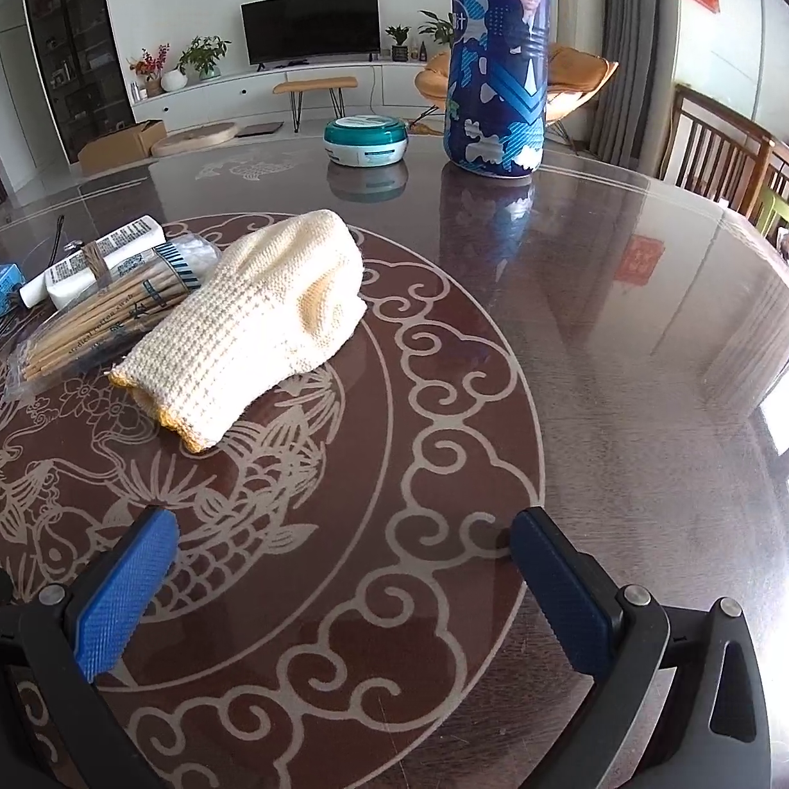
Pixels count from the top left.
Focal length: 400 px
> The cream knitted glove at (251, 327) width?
5.2 cm
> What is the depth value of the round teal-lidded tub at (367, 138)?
27.0 cm
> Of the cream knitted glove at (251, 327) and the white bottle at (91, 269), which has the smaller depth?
the cream knitted glove
